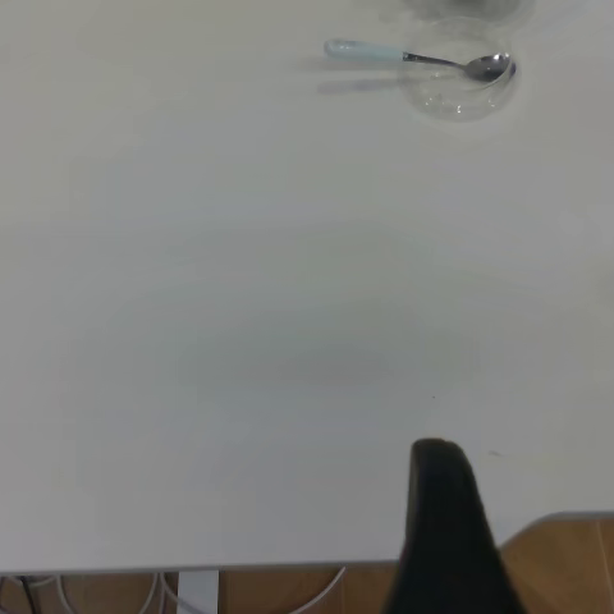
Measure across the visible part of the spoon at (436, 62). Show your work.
Real span ≈ 13.6 cm
Endpoints: (325, 53), (505, 69)
Apparent span = √((505 - 325)² + (69 - 53)²) = 181 px
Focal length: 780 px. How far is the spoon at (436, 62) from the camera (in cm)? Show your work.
Distance = focal length · real span / apparent span = 780 · 13.6 / 181 = 58.6 cm
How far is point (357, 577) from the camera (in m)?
1.357
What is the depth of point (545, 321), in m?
0.507
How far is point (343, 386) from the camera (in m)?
0.493
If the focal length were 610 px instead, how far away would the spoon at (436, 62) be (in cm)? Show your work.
Distance = focal length · real span / apparent span = 610 · 13.6 / 181 = 45.8 cm
